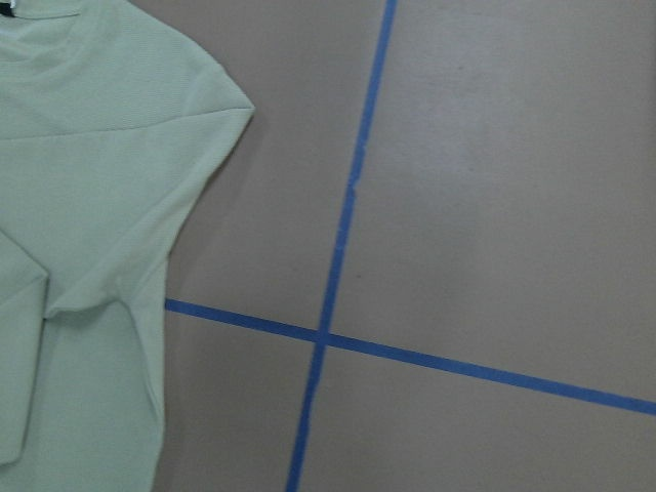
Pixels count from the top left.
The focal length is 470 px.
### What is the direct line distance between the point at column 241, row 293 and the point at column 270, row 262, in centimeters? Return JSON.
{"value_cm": 3.6}

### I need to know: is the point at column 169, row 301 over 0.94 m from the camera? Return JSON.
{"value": false}

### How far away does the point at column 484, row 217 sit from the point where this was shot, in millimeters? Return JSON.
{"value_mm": 410}

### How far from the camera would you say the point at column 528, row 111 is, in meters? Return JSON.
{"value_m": 0.425}

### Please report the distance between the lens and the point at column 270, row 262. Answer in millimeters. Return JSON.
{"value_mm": 412}

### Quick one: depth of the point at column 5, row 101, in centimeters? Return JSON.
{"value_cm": 45.3}

